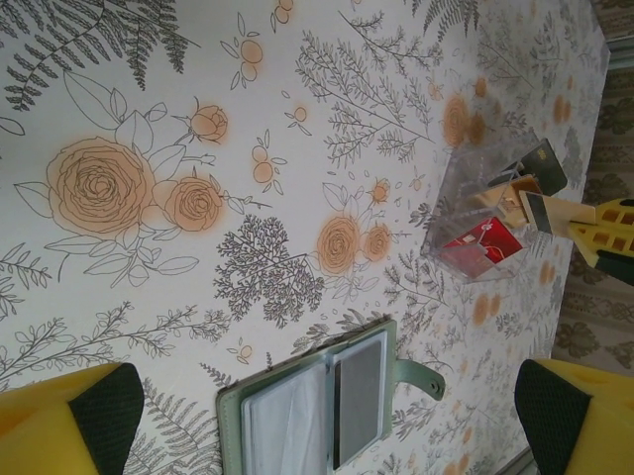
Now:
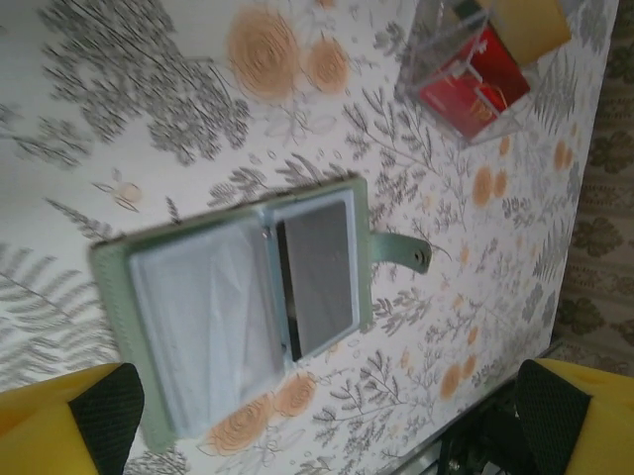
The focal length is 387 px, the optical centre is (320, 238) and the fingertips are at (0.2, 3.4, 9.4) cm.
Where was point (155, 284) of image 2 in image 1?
[256, 419]
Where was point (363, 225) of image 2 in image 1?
[391, 355]
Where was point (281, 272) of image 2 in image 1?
[333, 401]
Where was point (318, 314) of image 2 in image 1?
[354, 429]
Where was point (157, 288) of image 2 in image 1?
[257, 422]
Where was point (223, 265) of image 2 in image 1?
[298, 400]
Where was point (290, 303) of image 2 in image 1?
[337, 424]
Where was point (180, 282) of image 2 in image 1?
[271, 416]
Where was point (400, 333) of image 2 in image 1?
[410, 438]
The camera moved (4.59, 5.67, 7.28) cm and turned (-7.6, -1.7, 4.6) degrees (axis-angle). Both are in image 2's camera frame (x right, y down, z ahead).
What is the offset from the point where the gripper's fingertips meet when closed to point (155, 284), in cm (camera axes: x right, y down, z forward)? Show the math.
Match in image 1: (256, 419)
Lens distortion: small
With the camera's turn undone = (256, 419) rotated by (7.6, 1.7, -4.6) degrees = (283, 363)
Shift in x = 283 − 155 = 128 px
Pixels from centre = 283 − 320 = -37 px
Depth = (focal length × move right − pixels from centre × move ahead) / shift = (387 × 4.59 − (-37) × 7.28) / 128 = (1776.33 − (-269.36)) / 128 = 2045.69 / 128 = 16.0 cm
Right of the camera = (x − centre x) × depth / focal length = (155 − 320) × 16.0 / 387 = -6.8 cm
Down from the camera = (y − centre y) × depth / focal length = (284 − 238) × 16.0 / 387 = 1.9 cm
Offset = (right, down, depth) − fingertips = (-6.8, 1.9, 16.0) − (0.2, 3.4, 9.4) = (-7.0, -1.5, 6.6) cm
Between the fingers? no
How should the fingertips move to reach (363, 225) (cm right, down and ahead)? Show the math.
Match in image 1: (391, 355)
Lens distortion: small
With the camera's turn undone = (391, 355) rotated by (7.6, 1.7, -4.6) degrees = (408, 295)
Shift in y = 295 − 225 = 70 px
Pixels from centre = 295 − 238 = 57 px
Depth = (focal length × move down − pixels from centre × move ahead) / shift = (387 × 5.67 − 57 × 7.28) / 70 = (2194.29 − 414.96) / 70 = 1779.33 / 70 = 25.4 cm
Right of the camera = (x − centre x) × depth / focal length = (363 − 320) × 25.4 / 387 = 2.8 cm
Down from the camera = (y − centre y) × depth / focal length = (225 − 238) × 25.4 / 387 = -0.9 cm
Offset = (right, down, depth) − fingertips = (2.8, -0.9, 25.4) − (0.2, 3.4, 9.4) = (2.6, -4.3, 16.0) cm
Between the fingers? no
